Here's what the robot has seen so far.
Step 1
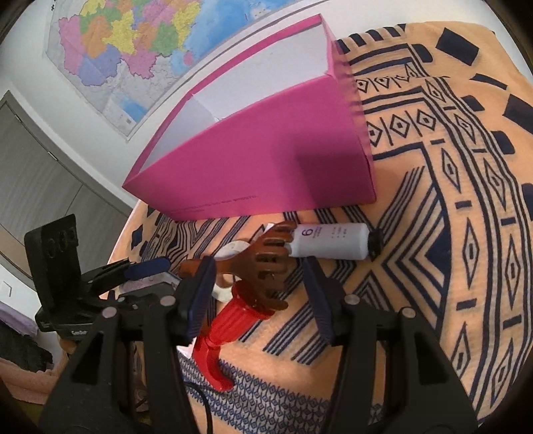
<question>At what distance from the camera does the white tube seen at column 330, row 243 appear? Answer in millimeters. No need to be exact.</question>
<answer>125 millimeters</answer>
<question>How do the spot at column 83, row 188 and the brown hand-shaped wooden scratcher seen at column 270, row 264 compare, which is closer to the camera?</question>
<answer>the brown hand-shaped wooden scratcher seen at column 270, row 264</answer>
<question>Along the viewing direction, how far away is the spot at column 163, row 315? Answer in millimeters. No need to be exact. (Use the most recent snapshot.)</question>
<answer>67 millimeters</answer>
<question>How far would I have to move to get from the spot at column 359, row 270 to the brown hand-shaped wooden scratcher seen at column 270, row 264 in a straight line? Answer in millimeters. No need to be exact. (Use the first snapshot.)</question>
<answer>61 millimeters</answer>
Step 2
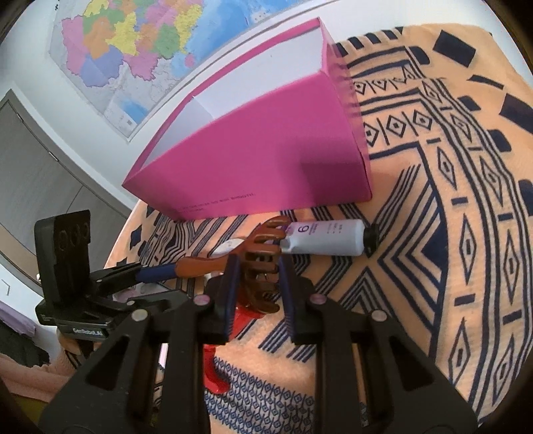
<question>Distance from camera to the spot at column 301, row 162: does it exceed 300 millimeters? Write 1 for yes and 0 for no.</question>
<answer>0</answer>
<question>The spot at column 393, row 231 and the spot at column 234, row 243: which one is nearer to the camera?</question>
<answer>the spot at column 393, row 231</answer>
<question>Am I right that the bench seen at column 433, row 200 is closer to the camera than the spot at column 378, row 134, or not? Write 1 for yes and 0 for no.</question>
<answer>1</answer>
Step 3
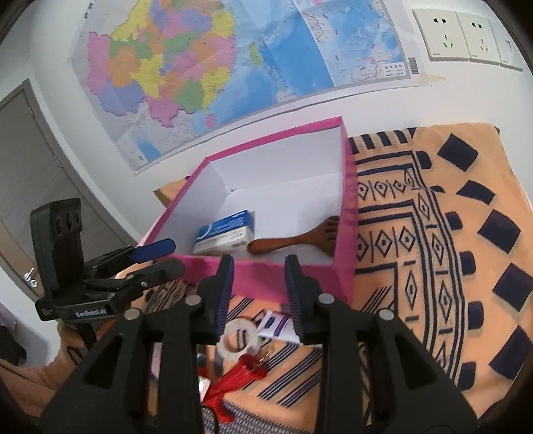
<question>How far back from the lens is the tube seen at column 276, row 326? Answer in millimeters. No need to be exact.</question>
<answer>200 millimeters</answer>
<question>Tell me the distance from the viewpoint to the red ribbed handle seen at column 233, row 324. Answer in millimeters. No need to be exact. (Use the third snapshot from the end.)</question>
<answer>128 millimeters</answer>
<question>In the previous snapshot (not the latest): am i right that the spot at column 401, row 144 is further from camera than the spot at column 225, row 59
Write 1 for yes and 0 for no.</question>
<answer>0</answer>
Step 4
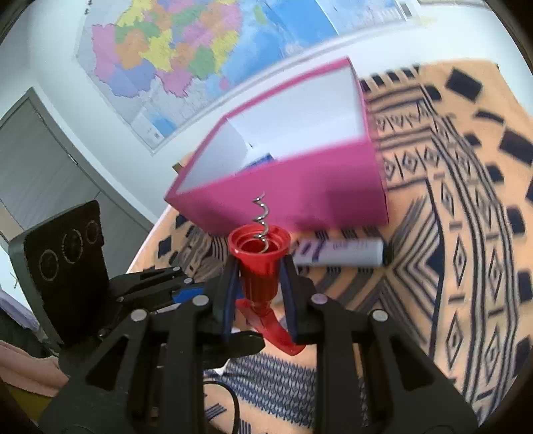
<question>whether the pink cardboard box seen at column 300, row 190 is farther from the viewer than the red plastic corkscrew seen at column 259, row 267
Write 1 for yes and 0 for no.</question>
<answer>1</answer>
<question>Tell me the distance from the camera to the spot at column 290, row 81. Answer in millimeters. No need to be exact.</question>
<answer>306 millimeters</answer>
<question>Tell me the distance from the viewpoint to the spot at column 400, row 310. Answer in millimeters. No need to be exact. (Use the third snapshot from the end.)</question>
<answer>87 millimeters</answer>
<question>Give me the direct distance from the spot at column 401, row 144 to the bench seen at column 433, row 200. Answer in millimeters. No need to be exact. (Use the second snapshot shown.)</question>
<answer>68 millimeters</answer>
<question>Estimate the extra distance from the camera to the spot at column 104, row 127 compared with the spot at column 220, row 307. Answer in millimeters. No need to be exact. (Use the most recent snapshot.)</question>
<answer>667 millimeters</answer>
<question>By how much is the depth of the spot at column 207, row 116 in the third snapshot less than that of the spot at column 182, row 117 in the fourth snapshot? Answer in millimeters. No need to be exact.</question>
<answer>125 millimeters</answer>
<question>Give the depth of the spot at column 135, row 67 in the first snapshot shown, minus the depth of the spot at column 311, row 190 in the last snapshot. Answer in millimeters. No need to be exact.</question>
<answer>190 millimeters</answer>
